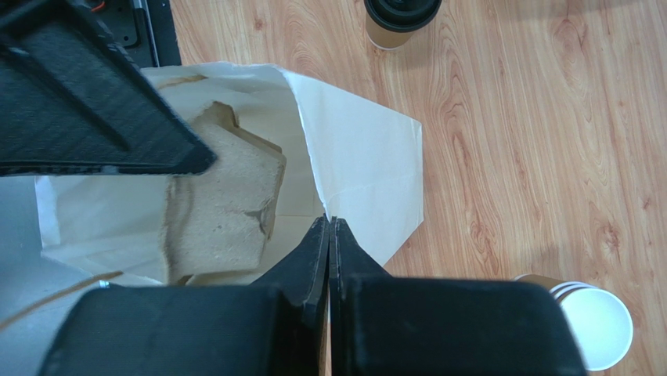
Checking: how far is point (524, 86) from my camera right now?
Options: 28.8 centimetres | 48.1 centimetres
48.1 centimetres
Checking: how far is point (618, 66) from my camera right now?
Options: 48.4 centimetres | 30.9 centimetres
48.4 centimetres
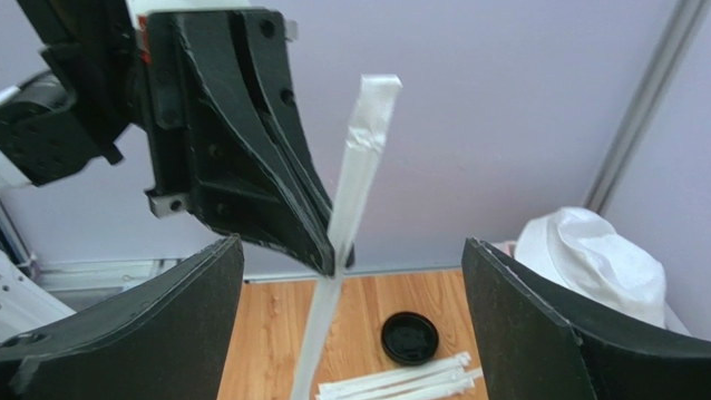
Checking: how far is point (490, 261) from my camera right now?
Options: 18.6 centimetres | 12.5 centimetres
12.5 centimetres
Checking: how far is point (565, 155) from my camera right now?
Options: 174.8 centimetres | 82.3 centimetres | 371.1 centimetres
82.3 centimetres
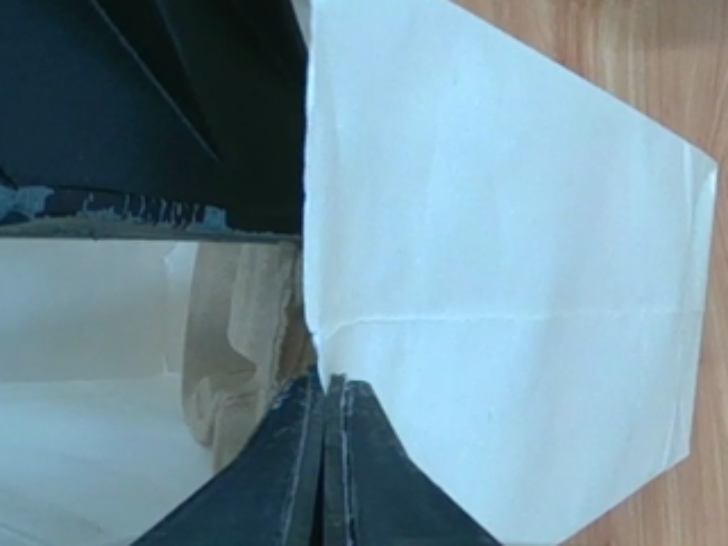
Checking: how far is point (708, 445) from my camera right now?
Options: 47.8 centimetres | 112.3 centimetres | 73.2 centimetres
47.8 centimetres
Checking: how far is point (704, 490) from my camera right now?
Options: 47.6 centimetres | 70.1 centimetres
47.6 centimetres
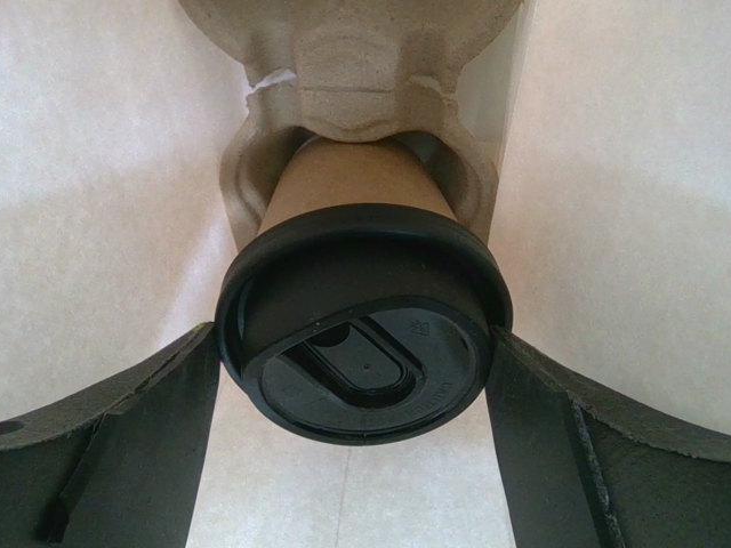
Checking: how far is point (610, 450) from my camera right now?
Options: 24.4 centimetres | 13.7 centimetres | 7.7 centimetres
7.7 centimetres
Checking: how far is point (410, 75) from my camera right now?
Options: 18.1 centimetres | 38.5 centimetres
18.1 centimetres
